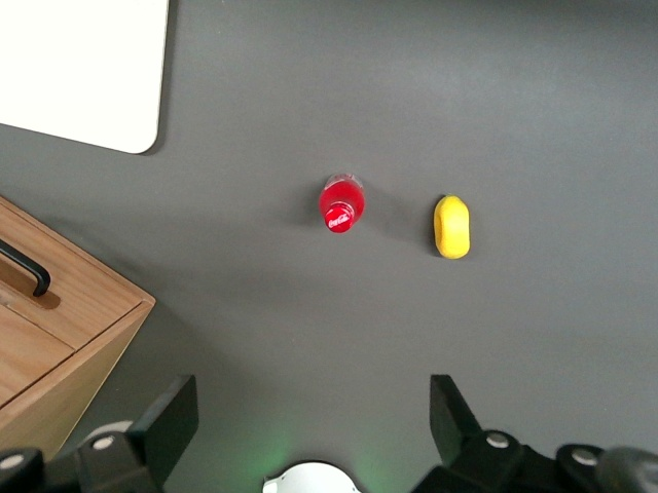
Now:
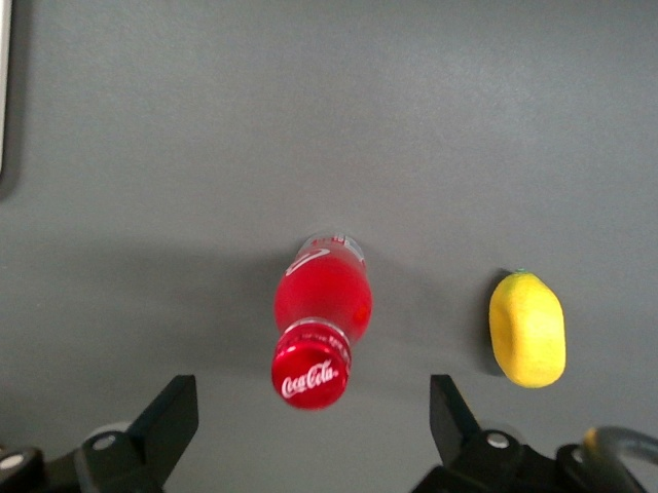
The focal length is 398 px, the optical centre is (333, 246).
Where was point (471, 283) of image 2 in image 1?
[424, 202]
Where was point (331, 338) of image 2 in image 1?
[346, 207]
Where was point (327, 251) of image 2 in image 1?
[343, 179]
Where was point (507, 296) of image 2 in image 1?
[440, 208]
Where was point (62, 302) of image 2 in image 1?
[189, 211]
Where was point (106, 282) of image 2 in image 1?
[215, 200]
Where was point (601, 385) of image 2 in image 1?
[498, 263]
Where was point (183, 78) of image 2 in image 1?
[261, 81]
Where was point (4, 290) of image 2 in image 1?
[157, 204]
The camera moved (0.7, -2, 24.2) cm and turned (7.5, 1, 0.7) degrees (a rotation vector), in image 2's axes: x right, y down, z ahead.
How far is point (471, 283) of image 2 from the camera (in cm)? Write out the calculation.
In image 1: (424, 202)
Lens distortion: small
With the camera's turn undone = (424, 202) rotated by (-7.5, -1, -0.7) degrees = (416, 253)
Shift in x = 416 - 471 = -55 px
Pixels from centre = 416 - 333 = 83 px
Depth = (focal length * move right - pixels from centre * move ahead) / shift = (398 * 0.7 - 83 * 24.2) / (-55) = (278.6 - 2008.6) / (-55) = -1730 / (-55) = 31.5 cm
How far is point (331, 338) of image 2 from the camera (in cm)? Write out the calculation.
In image 1: (346, 207)
Lens distortion: small
With the camera's turn undone = (346, 207) rotated by (-7.5, -1, -0.7) degrees = (339, 259)
Shift in y = 259 - 338 = -79 px
Pixels from centre = 259 - 246 = 13 px
Depth = (focal length * move down - pixels from centre * move ahead) / shift = (398 * (-2) - 13 * 24.2) / (-79) = (-796 - 314.6) / (-79) = -1110.6 / (-79) = 14.1 cm
